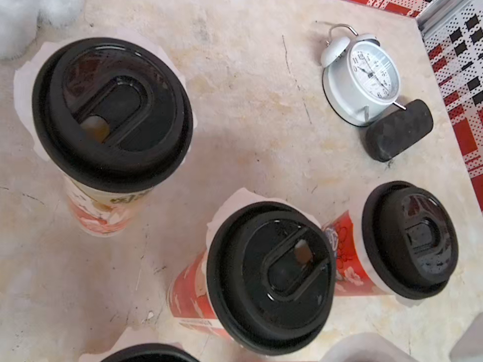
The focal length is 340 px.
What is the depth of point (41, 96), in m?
0.18
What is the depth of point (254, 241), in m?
0.20
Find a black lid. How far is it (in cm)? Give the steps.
Pixel: (110, 100)
Endpoints: (112, 39), (112, 191)
Size in the image = 191 − 39 = 152 px
True size ≈ 8.1 cm
Distance = focal length × true size ÷ size in the image = 340 × 8.1 ÷ 152 = 18.1 cm
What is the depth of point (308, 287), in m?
0.20
